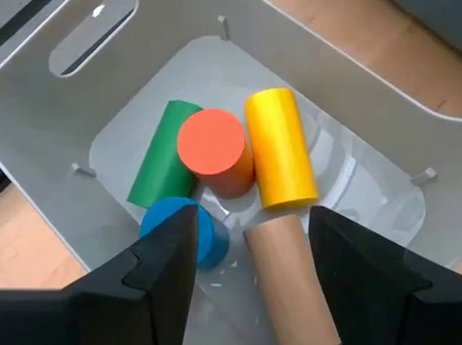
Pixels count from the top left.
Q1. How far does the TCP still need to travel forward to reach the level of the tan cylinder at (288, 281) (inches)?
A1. Something like 1.3 in.

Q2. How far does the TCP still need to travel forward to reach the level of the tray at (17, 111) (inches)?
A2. Something like 2.7 in.

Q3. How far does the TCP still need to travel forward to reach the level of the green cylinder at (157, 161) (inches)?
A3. Something like 3.1 in.

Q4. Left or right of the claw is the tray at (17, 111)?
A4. Going by the photo, left.

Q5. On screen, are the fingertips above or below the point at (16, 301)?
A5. The fingertips appear above the point at (16, 301) in the image.

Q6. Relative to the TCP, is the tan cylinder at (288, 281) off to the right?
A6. Yes

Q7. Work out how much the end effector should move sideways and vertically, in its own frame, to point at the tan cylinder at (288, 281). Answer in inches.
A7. It's 0.8 in to the right and 1.8 in down.

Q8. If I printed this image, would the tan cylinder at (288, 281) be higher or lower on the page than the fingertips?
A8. In the image, the tan cylinder at (288, 281) appears lower than the fingertips.

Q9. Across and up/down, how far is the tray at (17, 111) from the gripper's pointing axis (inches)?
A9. To line the gripper up with the tray at (17, 111) in its own frame, it should move 4.3 in to the left and 0.9 in up.

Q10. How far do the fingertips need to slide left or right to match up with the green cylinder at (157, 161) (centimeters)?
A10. Approximately 4.5 cm to the left.

